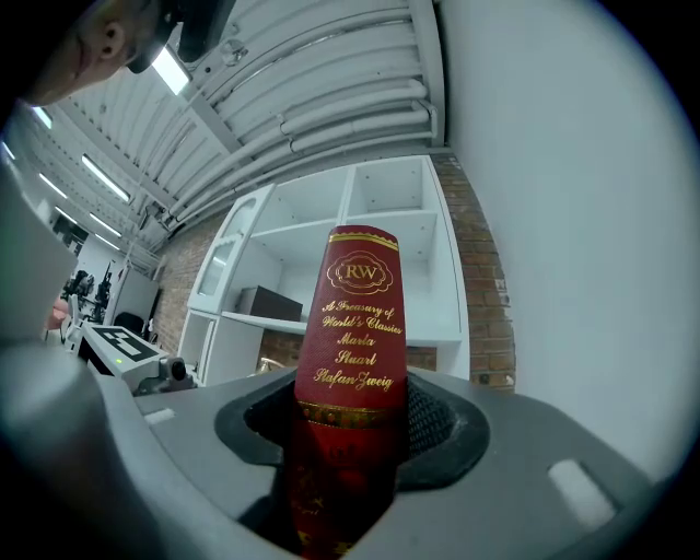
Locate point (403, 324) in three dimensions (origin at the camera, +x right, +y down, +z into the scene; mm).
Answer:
(33, 26, 99)

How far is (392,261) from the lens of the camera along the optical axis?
10.8 cm

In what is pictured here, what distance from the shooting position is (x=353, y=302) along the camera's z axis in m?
0.095

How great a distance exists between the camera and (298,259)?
2.426 ft

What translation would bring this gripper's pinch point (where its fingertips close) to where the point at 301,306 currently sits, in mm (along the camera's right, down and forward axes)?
(-177, 39, 517)

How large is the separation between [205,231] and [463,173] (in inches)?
106.34

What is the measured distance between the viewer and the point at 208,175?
1231 millimetres

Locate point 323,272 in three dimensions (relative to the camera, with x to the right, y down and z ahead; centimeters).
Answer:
(-1.7, -0.7, 10.7)

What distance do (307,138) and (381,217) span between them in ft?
3.652

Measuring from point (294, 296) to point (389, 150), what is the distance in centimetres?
130.2

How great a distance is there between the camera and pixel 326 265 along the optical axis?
10.9cm

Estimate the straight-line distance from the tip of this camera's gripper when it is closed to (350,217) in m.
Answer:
0.446

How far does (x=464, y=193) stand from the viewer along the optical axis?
2.498 feet

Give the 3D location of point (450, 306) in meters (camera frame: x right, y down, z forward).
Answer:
(0.212, 0.050, 0.316)

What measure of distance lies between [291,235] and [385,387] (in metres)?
0.594

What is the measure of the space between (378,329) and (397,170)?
704mm

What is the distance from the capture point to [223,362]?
1.573 feet

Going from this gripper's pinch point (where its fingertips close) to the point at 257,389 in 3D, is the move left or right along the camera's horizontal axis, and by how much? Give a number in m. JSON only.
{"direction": "left", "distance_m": 0.036}

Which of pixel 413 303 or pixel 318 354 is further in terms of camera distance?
pixel 413 303

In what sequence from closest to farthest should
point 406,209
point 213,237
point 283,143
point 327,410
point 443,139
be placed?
point 327,410
point 406,209
point 443,139
point 283,143
point 213,237

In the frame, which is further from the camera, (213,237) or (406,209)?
(213,237)

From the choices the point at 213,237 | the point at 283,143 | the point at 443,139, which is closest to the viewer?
the point at 443,139

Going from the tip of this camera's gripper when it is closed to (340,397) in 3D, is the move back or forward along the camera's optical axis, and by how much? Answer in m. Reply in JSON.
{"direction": "back", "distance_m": 0.033}

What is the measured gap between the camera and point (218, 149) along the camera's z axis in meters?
1.149

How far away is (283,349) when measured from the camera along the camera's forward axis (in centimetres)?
70.3

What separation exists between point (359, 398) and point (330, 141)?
1.546 meters

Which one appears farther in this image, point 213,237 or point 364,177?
point 213,237
